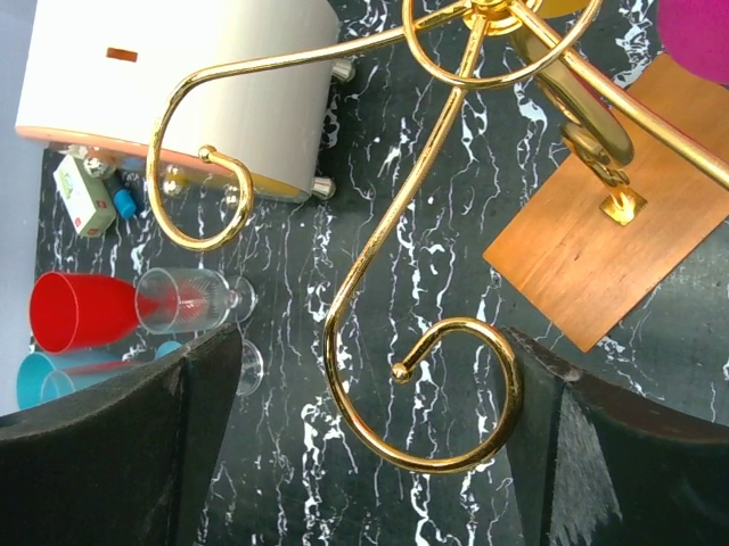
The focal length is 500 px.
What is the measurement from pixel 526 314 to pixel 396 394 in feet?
0.504

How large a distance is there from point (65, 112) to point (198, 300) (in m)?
0.217

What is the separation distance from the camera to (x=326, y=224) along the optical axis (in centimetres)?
54.5

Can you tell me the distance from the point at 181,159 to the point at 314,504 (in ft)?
1.283

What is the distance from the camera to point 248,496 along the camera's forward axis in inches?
23.19

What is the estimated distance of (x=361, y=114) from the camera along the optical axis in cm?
52.6

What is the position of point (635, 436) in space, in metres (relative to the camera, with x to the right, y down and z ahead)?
(0.036, 0.022, 0.063)

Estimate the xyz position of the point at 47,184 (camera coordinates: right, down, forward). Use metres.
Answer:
(-0.514, -0.143, 0.823)

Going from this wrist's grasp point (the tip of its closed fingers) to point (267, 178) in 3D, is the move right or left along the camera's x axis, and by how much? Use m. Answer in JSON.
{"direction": "left", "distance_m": 0.077}

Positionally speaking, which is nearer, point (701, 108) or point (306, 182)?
point (701, 108)

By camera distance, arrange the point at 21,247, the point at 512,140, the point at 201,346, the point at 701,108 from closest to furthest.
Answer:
the point at 201,346, the point at 701,108, the point at 512,140, the point at 21,247

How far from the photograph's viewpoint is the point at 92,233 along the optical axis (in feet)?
2.391

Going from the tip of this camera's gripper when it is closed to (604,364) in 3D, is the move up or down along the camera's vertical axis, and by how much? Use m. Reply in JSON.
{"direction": "down", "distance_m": 0.057}

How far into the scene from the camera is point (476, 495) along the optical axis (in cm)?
45.1

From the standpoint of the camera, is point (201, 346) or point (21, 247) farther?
point (21, 247)

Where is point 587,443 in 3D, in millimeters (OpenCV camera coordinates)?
(36, 28, 77)

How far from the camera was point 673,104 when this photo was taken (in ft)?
1.199

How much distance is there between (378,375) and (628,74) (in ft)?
1.168

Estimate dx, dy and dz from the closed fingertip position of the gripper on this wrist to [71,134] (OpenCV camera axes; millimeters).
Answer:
(-203, -115, 203)

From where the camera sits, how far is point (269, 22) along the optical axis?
37.6cm

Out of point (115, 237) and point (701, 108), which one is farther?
point (115, 237)

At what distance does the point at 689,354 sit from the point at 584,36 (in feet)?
0.914

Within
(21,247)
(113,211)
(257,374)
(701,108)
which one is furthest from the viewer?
(21,247)

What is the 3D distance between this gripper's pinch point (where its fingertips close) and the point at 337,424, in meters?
0.408

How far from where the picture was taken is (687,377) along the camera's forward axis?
36.9 cm

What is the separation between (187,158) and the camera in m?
0.352

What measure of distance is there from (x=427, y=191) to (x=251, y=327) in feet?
0.879
